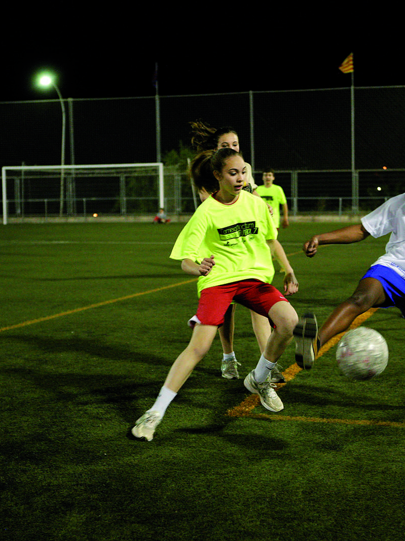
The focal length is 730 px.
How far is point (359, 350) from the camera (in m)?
4.262
